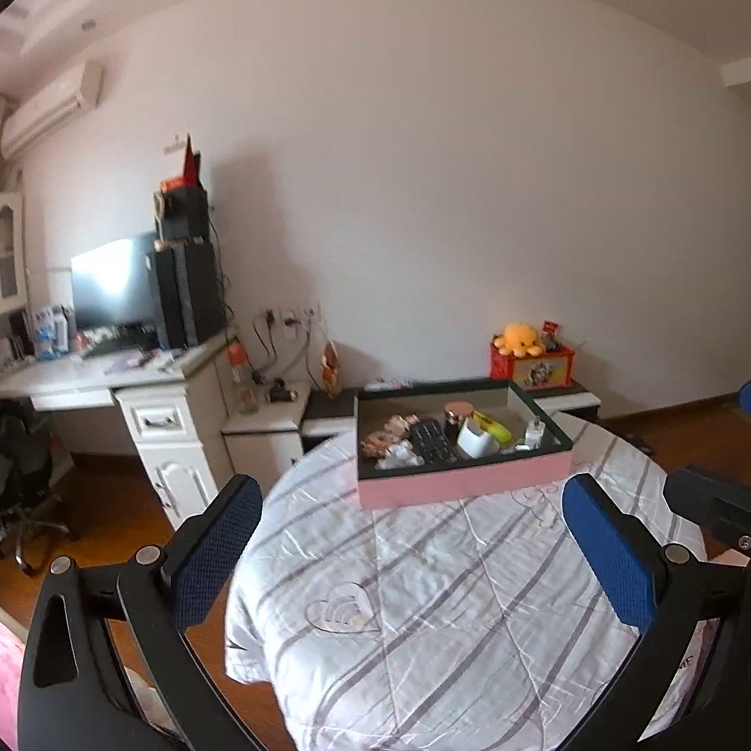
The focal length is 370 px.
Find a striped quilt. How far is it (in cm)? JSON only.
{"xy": [462, 624], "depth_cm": 25.9}
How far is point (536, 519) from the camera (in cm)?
38.0
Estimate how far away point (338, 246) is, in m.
1.375
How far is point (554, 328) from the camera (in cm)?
156.4
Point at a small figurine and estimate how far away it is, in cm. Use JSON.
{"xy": [521, 338], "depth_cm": 139.5}
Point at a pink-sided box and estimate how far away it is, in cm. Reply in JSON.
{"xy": [501, 400], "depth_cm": 65.3}
